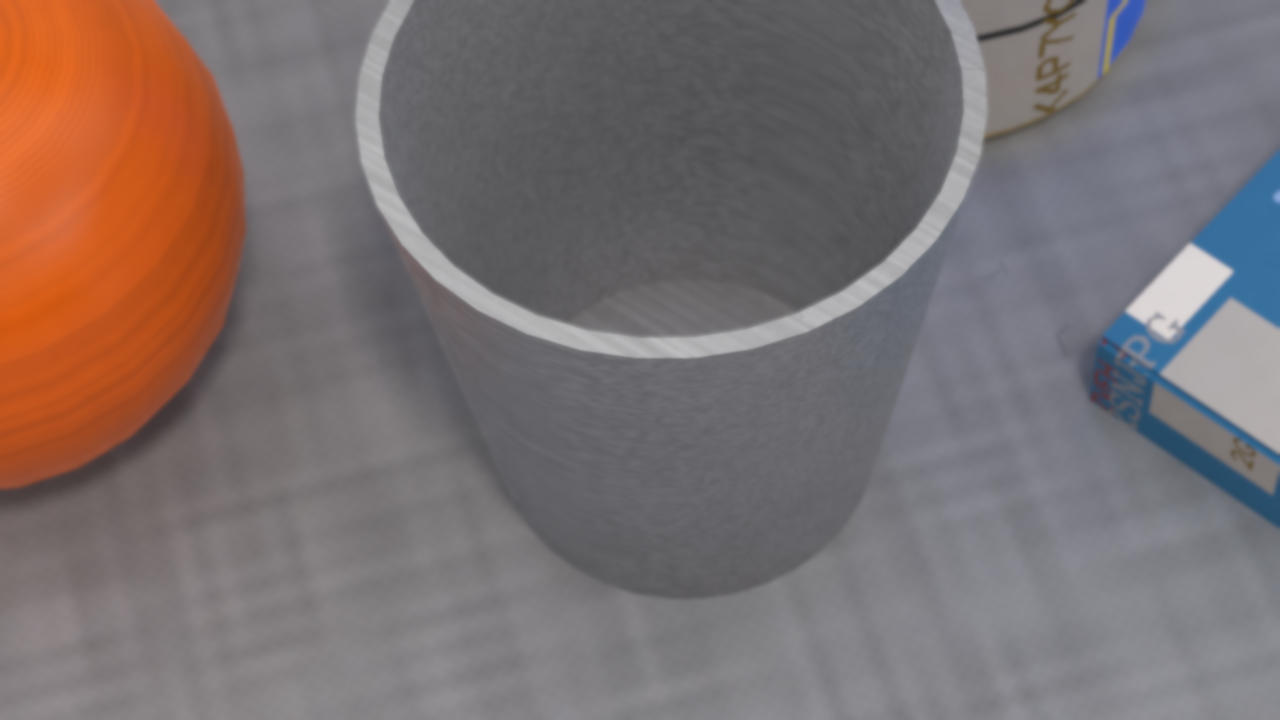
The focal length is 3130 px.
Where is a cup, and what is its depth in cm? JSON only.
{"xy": [676, 235], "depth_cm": 47.2}
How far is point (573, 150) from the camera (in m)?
0.45
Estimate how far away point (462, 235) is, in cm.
43.8
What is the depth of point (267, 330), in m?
0.48
